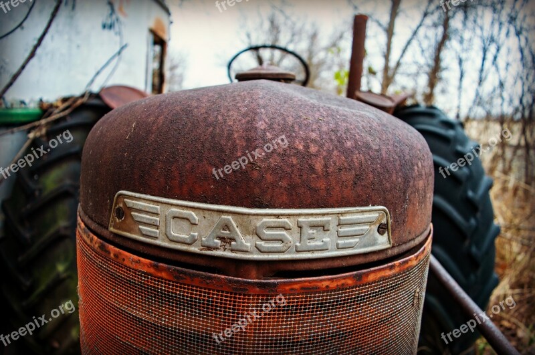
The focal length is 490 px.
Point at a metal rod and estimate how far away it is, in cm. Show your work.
Pixel: (357, 55)
Endpoints: (352, 97), (361, 15)
Size in the image = sqrt((361 - 352)^2 + (97 - 15)^2) = 82 px
Real size: about 43.0 cm
Distance = focal length * real size / size in the image = 490 * 43.0 / 82 = 257.0 cm
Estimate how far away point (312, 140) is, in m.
1.437
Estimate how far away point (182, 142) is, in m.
1.448
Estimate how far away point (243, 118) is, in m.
1.462
